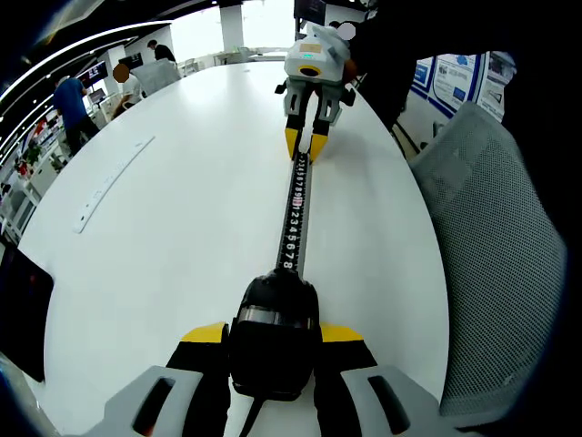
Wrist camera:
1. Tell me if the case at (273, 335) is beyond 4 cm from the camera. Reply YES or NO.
YES
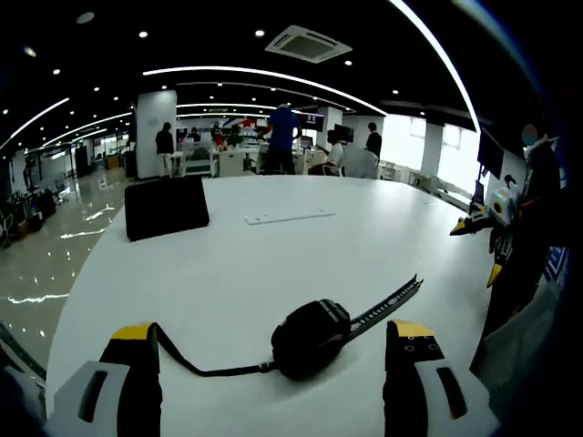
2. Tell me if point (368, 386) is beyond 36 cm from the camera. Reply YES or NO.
NO
